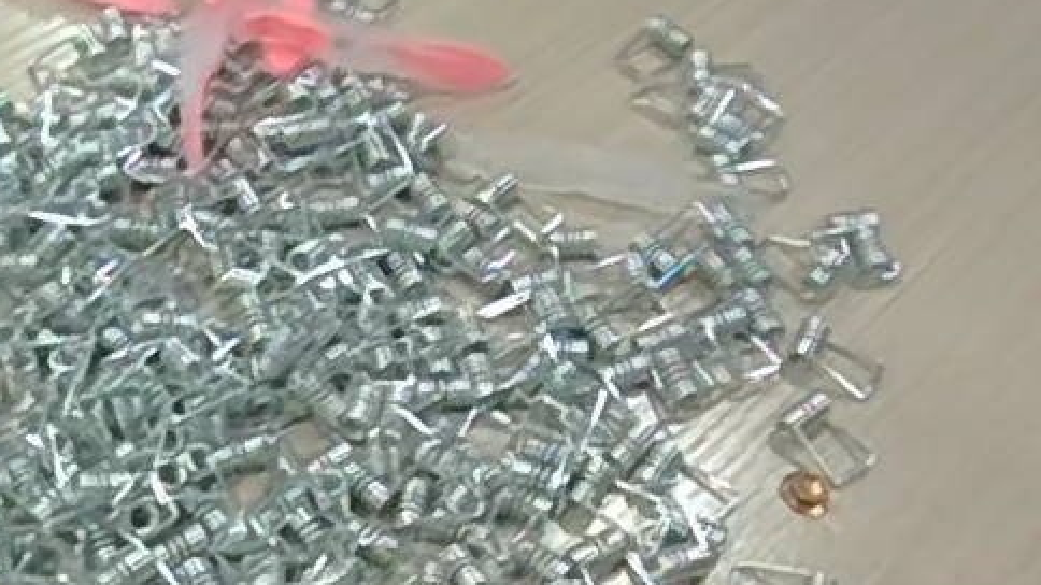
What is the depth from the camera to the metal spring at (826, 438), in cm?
30.4
